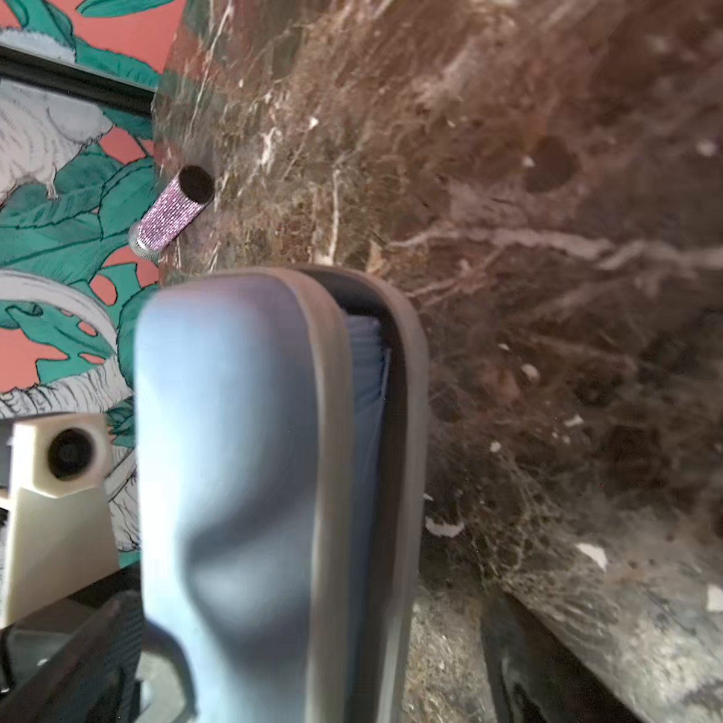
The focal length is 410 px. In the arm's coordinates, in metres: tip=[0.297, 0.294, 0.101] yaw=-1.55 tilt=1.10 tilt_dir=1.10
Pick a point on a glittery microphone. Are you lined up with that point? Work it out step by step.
Glittery microphone: at (188, 191)
Where the gripper would land if lowered vertically: (533, 528)
Error right in the image ≈ -0.318 m
Error up in the image ≈ 0.202 m
Image right, in the arm's axes = (cos(yaw), sin(yaw)) = (cos(-1.55), sin(-1.55)) = (0.021, -1.000)
Image up, in the arm's axes = (-sin(yaw), cos(yaw)) = (1.000, 0.021)
Move = error right * image right + error up * image up = -0.318 * (0.021, -1.000) + 0.202 * (1.000, 0.021) = (0.195, 0.322) m
Target = tip + move = (0.297, 0.294) + (0.195, 0.322) = (0.492, 0.616) m
Length of the move = sqrt(0.195^2 + 0.322^2) = 0.376 m
Lined up (within 0.02 m)? 0.376 >= 0.02, so no
